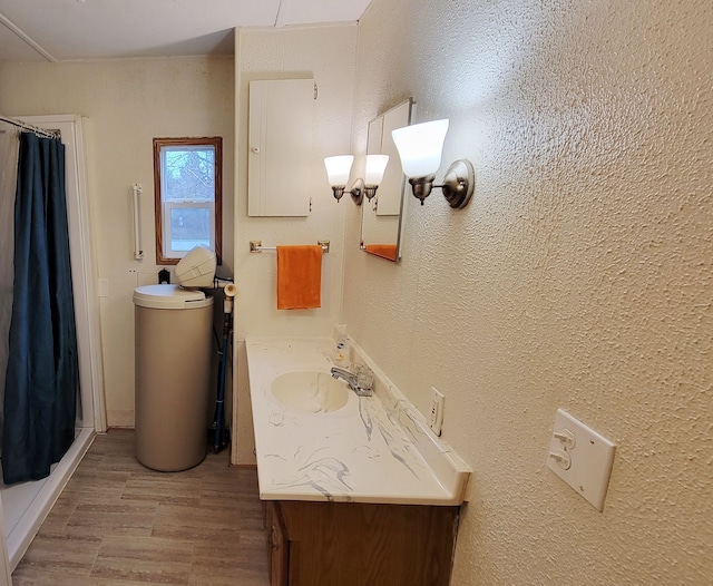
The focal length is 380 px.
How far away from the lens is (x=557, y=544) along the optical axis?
0.63 metres

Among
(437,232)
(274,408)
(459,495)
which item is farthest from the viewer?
(274,408)

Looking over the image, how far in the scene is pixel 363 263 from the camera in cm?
174

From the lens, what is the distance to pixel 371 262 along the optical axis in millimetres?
1634

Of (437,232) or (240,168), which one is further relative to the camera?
(240,168)

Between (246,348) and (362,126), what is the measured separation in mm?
1266

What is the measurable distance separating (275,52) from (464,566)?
221 centimetres

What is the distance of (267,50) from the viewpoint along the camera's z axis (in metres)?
1.90

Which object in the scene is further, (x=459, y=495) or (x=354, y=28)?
(x=354, y=28)

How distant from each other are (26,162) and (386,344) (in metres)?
2.10

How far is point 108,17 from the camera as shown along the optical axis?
1.77m

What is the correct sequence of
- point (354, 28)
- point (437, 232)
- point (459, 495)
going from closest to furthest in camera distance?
point (459, 495) < point (437, 232) < point (354, 28)

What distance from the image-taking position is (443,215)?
3.43 ft

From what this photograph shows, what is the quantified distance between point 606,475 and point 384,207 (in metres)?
1.10

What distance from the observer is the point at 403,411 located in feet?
4.01

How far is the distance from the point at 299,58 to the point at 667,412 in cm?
207

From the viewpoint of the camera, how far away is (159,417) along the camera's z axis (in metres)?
2.15

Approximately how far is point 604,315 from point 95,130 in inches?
111

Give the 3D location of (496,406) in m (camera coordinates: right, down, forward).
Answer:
(0.30, 0.24, 0.81)

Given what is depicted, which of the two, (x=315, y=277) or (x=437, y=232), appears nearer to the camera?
(x=437, y=232)

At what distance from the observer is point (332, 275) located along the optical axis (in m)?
2.12

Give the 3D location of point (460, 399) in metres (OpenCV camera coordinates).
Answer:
(0.26, 0.27, 0.95)

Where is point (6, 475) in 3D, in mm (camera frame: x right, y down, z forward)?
(-1802, 937, 1943)
